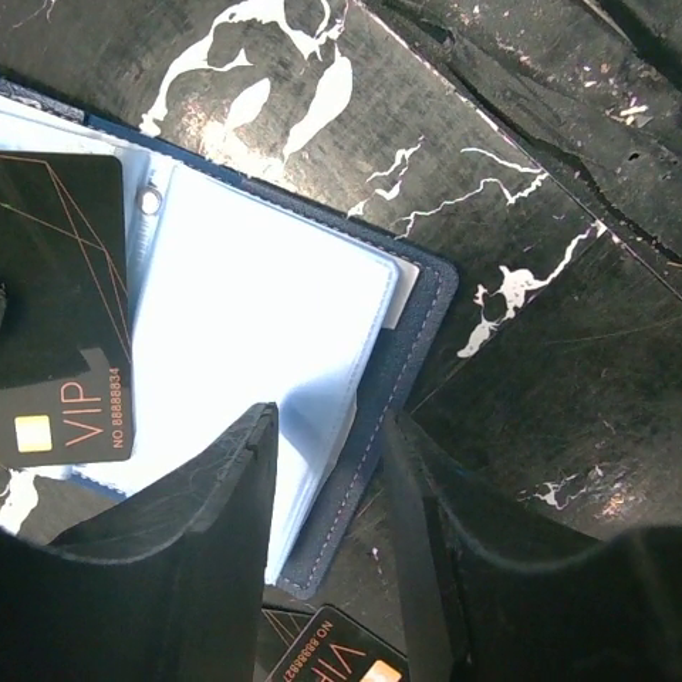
Check whether the end effector's approach axis comes within 42 mm of the black VIP card @ 44,284. (yes/no)
Answer:
no
How far into the scene is the black VIP card @ 44,284, counting from the camera? (in millimetres) Leave out the unit.
Answer:
151
how far do I still have to push forward to be even with the card holder @ 259,299
(in millimetres) Leave out the unit.
Answer:
25
